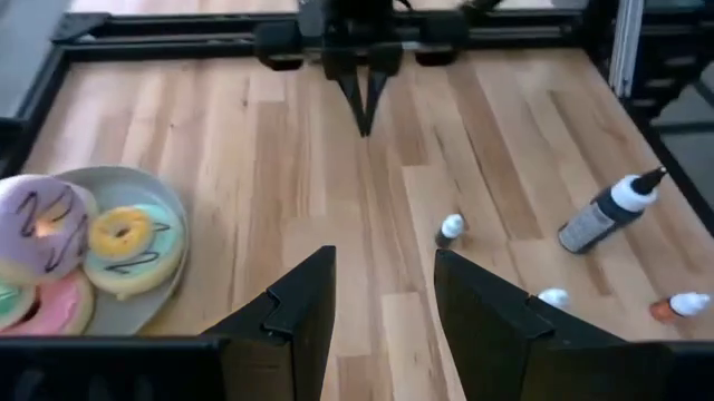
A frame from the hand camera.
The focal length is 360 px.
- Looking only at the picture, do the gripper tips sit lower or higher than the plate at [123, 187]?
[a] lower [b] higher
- a
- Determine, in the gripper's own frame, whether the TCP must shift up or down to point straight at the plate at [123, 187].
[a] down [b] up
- a
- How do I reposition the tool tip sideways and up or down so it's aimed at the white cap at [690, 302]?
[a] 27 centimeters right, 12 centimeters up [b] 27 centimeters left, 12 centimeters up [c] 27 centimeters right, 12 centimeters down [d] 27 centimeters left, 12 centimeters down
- c
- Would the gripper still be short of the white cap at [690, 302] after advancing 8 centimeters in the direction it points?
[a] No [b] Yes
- b
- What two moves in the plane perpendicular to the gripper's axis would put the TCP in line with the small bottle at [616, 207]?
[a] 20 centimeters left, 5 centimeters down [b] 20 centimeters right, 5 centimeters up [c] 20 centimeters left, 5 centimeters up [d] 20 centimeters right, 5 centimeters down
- d
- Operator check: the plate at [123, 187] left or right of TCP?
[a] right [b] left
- b
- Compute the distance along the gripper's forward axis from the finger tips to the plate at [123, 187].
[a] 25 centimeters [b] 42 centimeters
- a
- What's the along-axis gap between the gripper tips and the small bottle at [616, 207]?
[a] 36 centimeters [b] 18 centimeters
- b
